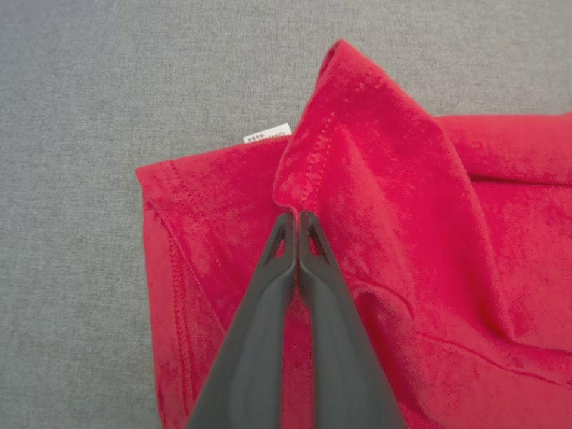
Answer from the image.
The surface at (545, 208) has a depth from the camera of 13.7 centimetres.
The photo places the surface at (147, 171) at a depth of 14.5 centimetres.
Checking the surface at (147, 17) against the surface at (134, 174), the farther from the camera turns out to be the surface at (147, 17).
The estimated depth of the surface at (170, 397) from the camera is 13.1 centimetres.
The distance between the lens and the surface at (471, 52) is 17.2 centimetres.
